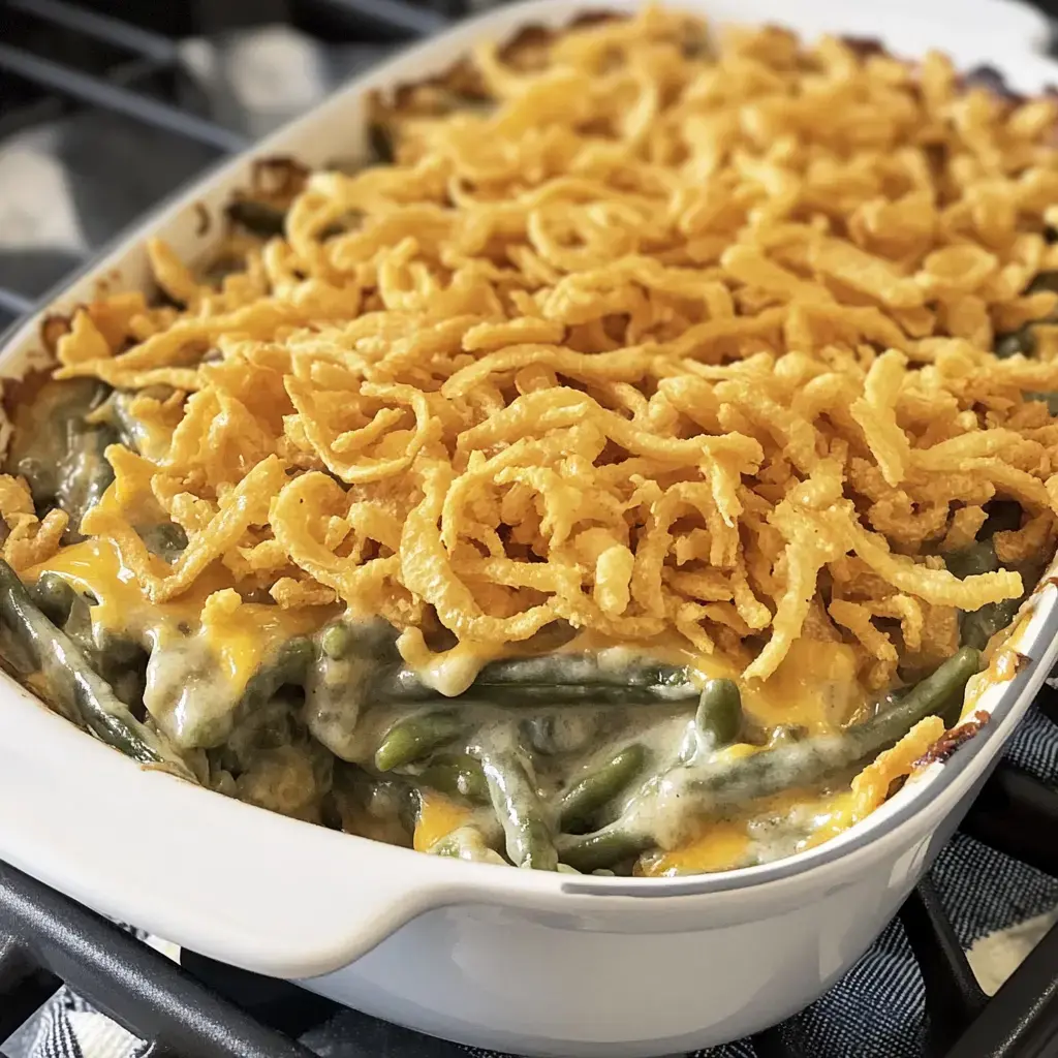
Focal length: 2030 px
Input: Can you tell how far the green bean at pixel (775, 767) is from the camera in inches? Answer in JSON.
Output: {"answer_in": 16.5}
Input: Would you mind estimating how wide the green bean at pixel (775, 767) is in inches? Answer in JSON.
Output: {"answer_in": 0.3}
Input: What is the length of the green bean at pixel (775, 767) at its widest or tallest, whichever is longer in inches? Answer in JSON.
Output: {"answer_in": 3.7}
